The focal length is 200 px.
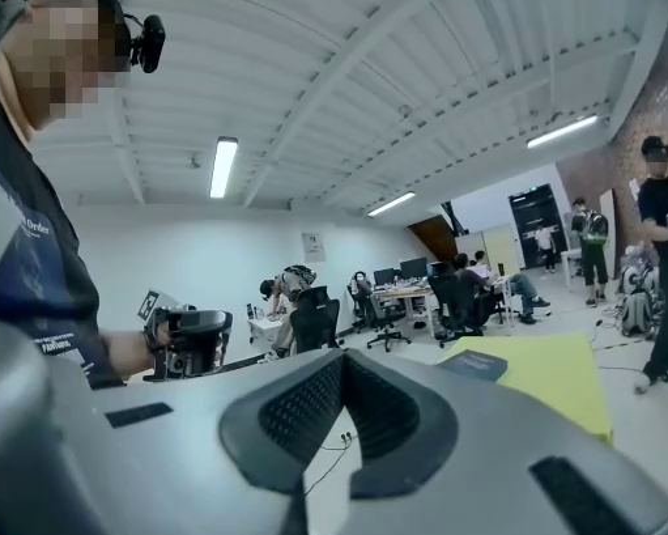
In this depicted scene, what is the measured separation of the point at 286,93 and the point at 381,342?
139.51 inches

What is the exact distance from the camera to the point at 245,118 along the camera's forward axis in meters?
1.70

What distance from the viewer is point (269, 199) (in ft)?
12.27

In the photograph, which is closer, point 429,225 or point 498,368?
point 498,368

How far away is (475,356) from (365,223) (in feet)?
15.25

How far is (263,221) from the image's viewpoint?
139.58 inches

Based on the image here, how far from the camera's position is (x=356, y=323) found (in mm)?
4183

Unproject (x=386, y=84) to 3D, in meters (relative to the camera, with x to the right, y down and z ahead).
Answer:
(0.498, -1.801, 1.471)

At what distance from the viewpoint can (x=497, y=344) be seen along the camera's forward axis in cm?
72.0

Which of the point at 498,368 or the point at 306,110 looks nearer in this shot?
the point at 498,368

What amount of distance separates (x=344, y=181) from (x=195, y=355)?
11.909ft

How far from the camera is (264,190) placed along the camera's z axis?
3390 millimetres

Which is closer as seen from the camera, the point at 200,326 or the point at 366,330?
the point at 200,326

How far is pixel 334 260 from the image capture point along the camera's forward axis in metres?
4.19

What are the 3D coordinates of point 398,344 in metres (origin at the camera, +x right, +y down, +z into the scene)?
(0.987, 1.212, 2.906)

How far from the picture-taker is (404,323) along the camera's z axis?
12.754 ft

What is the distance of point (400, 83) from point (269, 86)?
1268 millimetres

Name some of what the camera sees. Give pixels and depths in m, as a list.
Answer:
- book (475,364): 0.565 m
